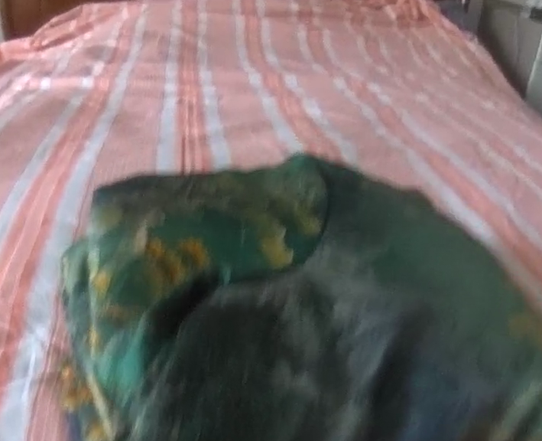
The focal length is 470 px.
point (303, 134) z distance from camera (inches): 31.5
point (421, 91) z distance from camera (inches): 46.0
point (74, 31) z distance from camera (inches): 60.8
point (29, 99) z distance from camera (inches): 36.0
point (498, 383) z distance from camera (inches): 6.3
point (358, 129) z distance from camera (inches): 33.6
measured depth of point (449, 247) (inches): 9.4
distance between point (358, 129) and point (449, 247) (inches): 25.3
